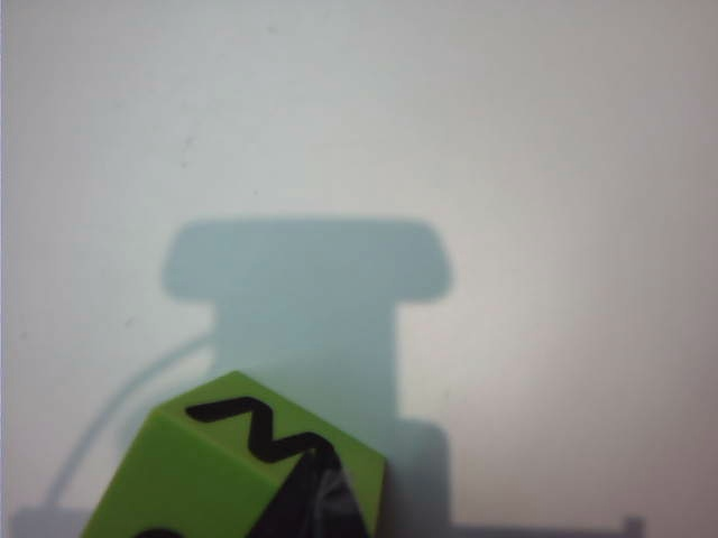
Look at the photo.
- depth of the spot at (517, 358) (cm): 14
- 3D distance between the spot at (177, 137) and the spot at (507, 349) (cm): 11
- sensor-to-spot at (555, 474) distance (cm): 14
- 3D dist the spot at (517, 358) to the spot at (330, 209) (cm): 7
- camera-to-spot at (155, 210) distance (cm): 15
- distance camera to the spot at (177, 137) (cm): 15
